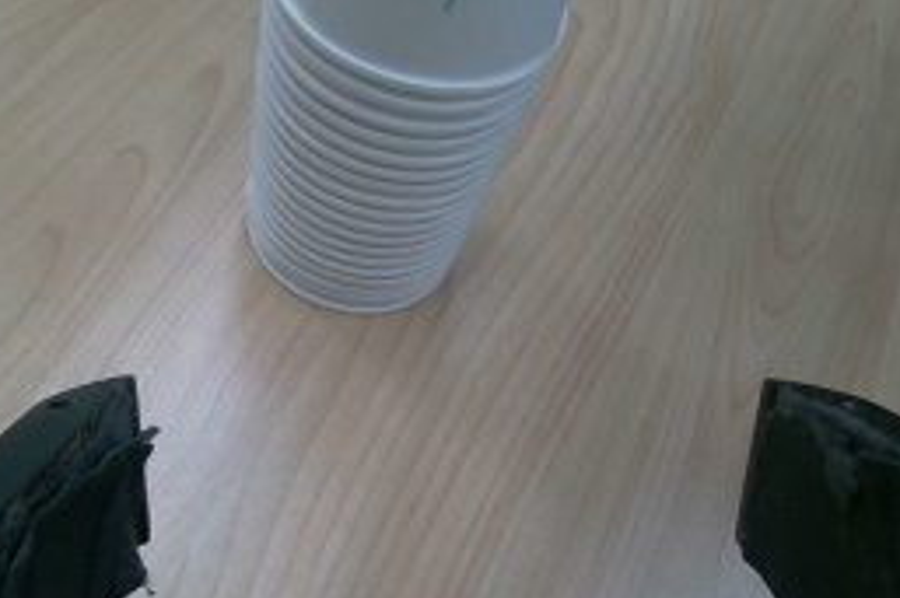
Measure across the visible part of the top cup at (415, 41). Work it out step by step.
Physical span ≈ 5.4 cm
Edges: (320, 41), (558, 41)
Apparent span = 558 − 320 = 238 px
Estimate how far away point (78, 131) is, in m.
0.26
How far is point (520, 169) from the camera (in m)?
0.29
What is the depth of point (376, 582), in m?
0.21
